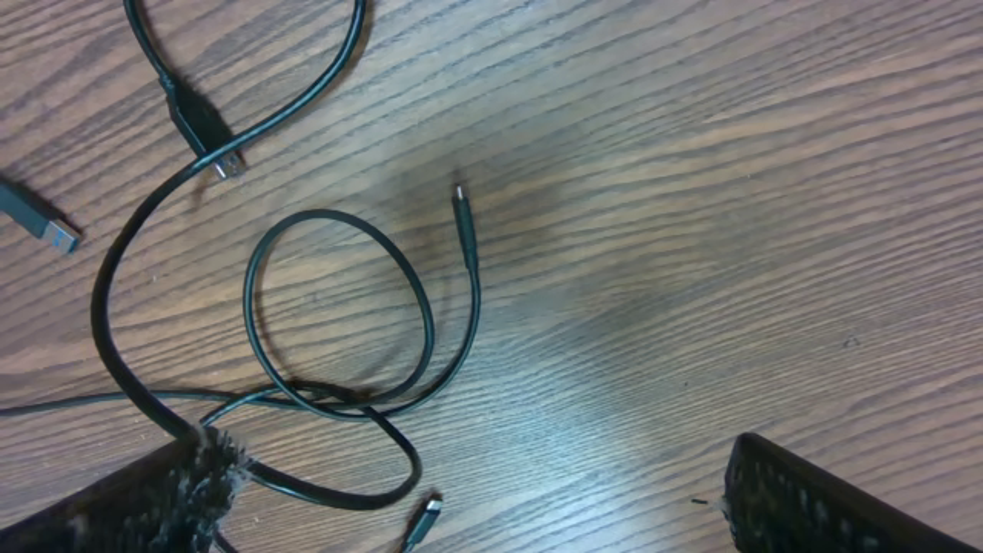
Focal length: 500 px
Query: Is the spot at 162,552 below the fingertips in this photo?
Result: Yep.
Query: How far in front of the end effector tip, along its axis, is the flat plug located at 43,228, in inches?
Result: 5.8 inches more.
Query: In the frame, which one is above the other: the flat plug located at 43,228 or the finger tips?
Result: In the frame, the flat plug located at 43,228 is above the finger tips.
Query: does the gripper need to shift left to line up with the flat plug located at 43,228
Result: Yep.
